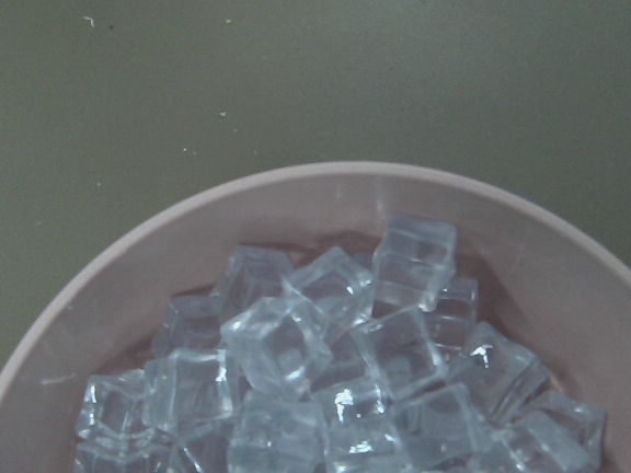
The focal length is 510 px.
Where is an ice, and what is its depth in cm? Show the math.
Position in the image: (413, 256)
Edge pixels: (405, 304), (422, 221)
Size in pixels = √((422 − 405)² + (304 − 221)²) = 85 px
True size ≈ 2.6 cm
Distance = focal length × true size ÷ size in pixels = 510 × 2.6 ÷ 85 = 15.6 cm
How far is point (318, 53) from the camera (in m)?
0.251
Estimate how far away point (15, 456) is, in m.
0.140
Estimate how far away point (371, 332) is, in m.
0.158
